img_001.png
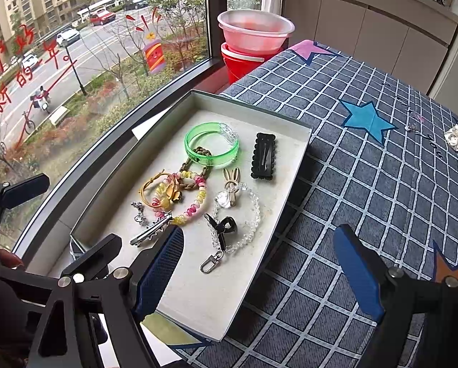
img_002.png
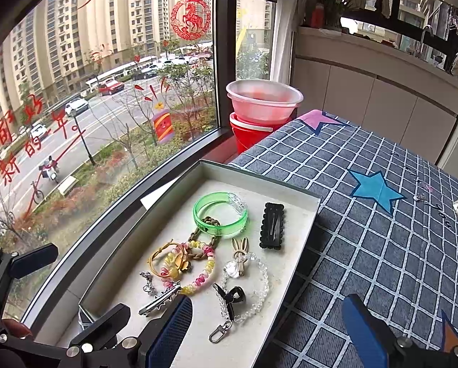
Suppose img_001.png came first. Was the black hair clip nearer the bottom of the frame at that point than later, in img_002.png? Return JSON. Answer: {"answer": "no"}
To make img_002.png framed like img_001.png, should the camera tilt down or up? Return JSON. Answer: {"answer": "down"}
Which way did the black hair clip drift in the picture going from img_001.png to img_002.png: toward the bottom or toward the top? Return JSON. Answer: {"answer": "toward the bottom"}
